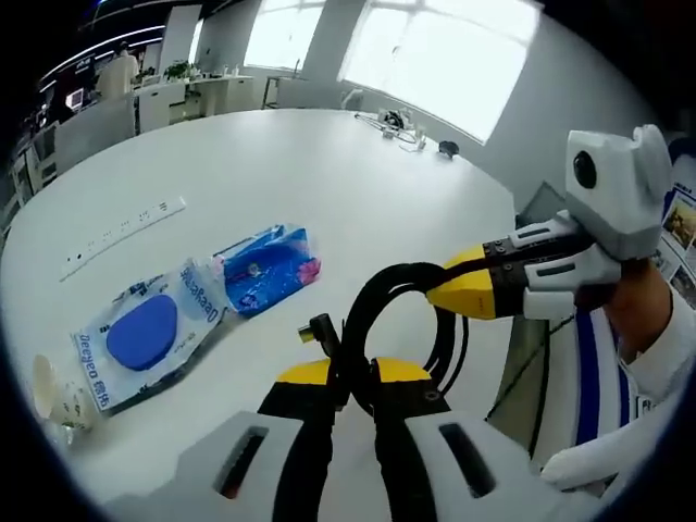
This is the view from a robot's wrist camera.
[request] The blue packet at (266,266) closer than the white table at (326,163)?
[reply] yes
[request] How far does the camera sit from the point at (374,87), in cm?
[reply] Its depth is about 191.6 centimetres.
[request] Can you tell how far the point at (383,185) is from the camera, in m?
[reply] Around 0.568 metres.
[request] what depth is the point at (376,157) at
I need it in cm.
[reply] Looks like 72.1 centimetres.
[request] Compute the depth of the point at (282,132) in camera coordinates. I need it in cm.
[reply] Depth: 66.1 centimetres.
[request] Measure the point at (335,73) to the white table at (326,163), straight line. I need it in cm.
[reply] I'd say 236.7 centimetres.
